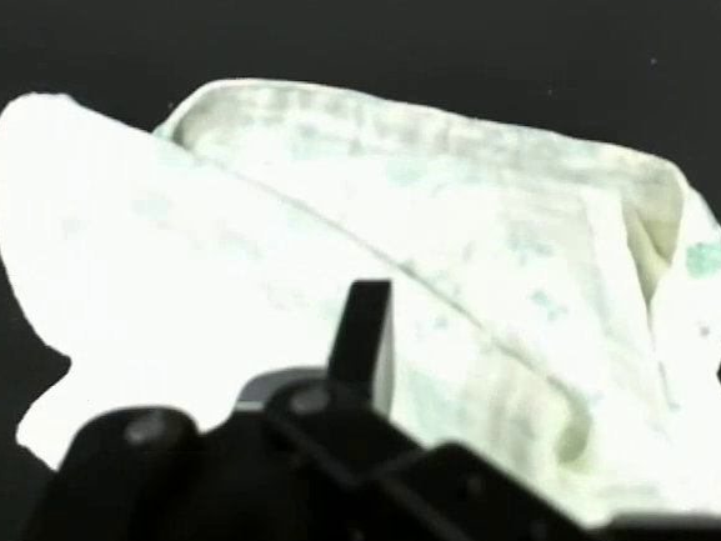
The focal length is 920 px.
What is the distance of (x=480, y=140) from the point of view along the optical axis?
0.241m

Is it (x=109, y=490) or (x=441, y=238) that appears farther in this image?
(x=441, y=238)

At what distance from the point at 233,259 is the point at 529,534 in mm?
157

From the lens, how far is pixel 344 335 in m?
0.136

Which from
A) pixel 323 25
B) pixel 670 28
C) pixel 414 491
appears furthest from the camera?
pixel 323 25

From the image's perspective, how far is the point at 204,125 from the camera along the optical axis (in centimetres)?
25.4

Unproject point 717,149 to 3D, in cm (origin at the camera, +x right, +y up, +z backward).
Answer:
(9.2, 3.1, -22.7)

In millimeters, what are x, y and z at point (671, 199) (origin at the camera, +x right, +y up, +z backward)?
(81, 19, -232)

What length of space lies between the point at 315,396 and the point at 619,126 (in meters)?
0.145

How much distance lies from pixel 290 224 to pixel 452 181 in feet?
0.144

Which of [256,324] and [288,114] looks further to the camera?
[288,114]

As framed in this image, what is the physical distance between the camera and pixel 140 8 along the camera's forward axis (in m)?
0.257

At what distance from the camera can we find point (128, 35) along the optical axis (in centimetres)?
26.1

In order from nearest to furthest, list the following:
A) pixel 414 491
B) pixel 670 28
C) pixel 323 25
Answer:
1. pixel 414 491
2. pixel 670 28
3. pixel 323 25

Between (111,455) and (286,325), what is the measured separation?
122mm

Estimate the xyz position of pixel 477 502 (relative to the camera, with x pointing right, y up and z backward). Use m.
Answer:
(0.012, -0.023, -0.090)

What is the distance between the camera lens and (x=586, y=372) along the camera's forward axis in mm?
219

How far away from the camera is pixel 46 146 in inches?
9.34

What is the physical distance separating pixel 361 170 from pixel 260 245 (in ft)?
0.113

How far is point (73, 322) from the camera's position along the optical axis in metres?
0.248

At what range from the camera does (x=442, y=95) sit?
24.2cm

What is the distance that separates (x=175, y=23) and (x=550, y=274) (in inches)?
4.86
